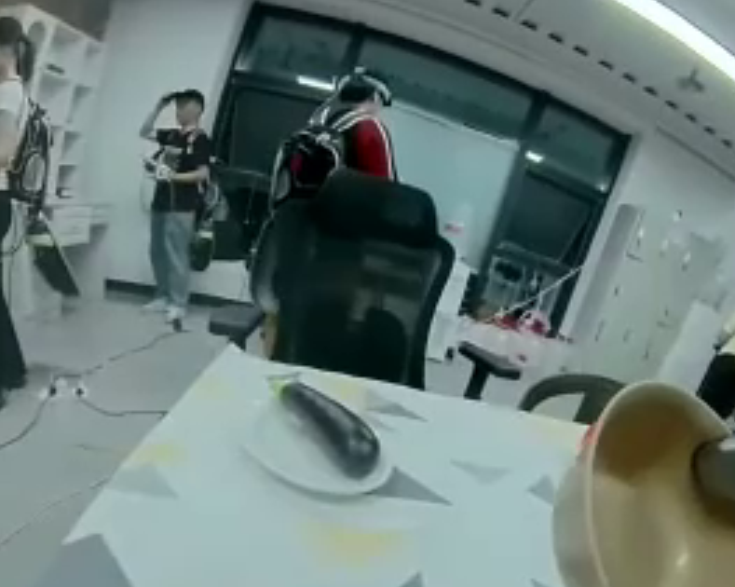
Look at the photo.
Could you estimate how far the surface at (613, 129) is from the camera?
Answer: I'd say 3.7 meters.
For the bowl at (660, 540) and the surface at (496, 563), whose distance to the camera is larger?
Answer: The more distant is the surface at (496, 563).
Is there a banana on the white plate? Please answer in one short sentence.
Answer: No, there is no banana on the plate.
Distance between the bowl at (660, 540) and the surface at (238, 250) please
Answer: It's about 4.0 meters.
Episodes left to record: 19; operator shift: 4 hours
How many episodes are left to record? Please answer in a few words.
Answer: 19 episodes
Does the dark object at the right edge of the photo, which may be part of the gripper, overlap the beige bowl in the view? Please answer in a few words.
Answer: Yes, it overlaps the bowl.
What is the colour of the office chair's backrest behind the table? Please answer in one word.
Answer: Black
